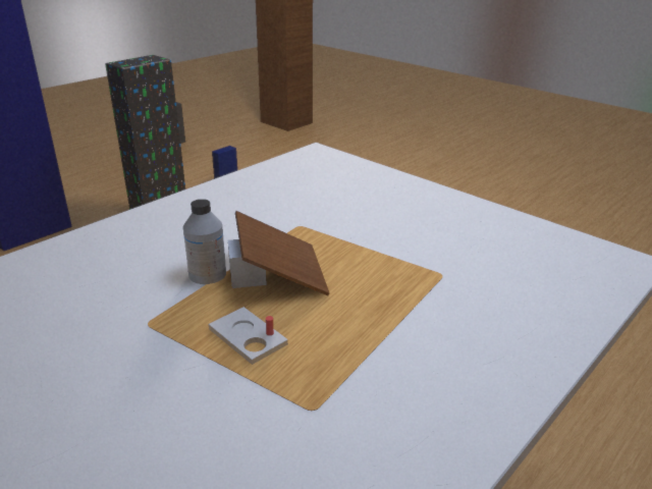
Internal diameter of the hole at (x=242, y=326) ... 0.03m
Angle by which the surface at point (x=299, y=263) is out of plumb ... 58°
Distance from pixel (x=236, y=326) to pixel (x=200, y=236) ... 0.16m
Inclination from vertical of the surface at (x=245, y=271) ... 0°
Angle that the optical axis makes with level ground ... 30°
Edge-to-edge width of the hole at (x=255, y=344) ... 0.03m
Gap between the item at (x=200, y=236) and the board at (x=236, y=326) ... 0.10m
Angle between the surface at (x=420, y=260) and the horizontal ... 1°
